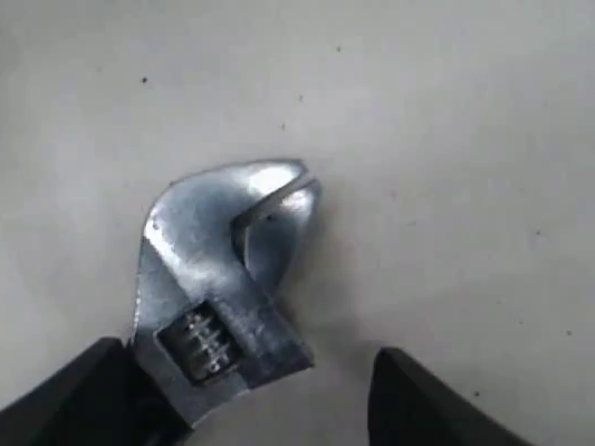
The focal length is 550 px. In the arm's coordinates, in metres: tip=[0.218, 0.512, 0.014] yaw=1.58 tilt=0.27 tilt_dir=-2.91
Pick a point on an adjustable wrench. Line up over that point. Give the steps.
Adjustable wrench: at (217, 291)
Spot straight below the gripper: (243, 400)
Gap right in the picture ≈ -0.006 m
Gap up in the picture ≈ 0.024 m
Picture right, in the arm's axes = (cos(yaw), sin(yaw)) = (cos(1.58), sin(1.58)) = (-0.009, 1.000)
Picture up, in the arm's axes = (-sin(yaw), cos(yaw)) = (-1.000, -0.009)
Move = gap right · picture right + gap up · picture up = -0.006 · (-0.009, 1.000) + 0.024 · (-1.000, -0.009) = (-0.024, -0.006) m
Goal = tip + move = (0.218, 0.512) + (-0.024, -0.006) = (0.194, 0.506) m
Distance to move = √((-0.024)² + (-0.006)²) = 0.025 m
Already lined up (within 0.02 m)? 0.025 ≥ 0.02, so no
